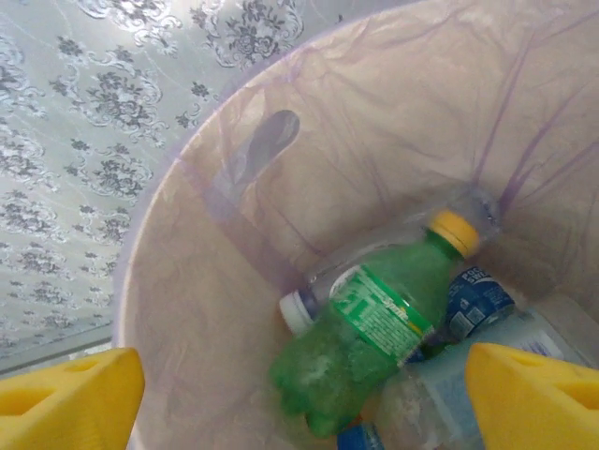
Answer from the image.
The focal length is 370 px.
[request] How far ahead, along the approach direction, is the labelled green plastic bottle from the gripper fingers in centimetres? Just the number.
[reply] 11.3
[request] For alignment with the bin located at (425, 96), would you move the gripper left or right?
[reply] right
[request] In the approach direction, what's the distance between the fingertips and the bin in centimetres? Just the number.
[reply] 18.5
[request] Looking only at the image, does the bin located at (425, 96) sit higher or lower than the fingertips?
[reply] higher
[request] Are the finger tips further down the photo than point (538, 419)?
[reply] no
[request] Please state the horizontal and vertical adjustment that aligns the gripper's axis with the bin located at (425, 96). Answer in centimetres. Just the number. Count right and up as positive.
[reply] (8.2, 4.7)
